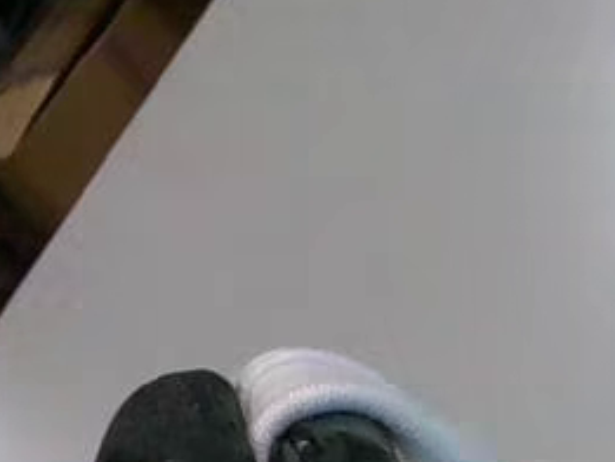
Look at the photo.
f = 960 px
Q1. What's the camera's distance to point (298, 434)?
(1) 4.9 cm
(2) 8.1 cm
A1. (2) 8.1 cm

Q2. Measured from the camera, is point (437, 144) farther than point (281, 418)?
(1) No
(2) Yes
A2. (2) Yes

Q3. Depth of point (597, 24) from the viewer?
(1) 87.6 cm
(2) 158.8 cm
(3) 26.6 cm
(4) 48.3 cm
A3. (4) 48.3 cm

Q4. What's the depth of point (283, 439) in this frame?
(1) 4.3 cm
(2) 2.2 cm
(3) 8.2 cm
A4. (3) 8.2 cm

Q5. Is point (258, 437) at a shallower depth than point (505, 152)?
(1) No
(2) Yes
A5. (2) Yes

